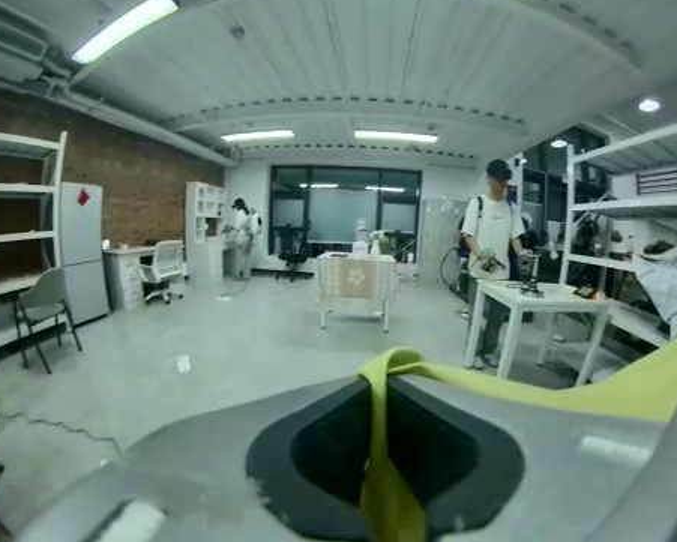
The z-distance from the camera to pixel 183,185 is 12 ft.
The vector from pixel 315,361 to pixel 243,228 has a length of 11 ft.
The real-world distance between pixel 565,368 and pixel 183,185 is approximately 20 ft.
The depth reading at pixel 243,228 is 14 ft.
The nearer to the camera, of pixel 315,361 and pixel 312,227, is pixel 315,361.
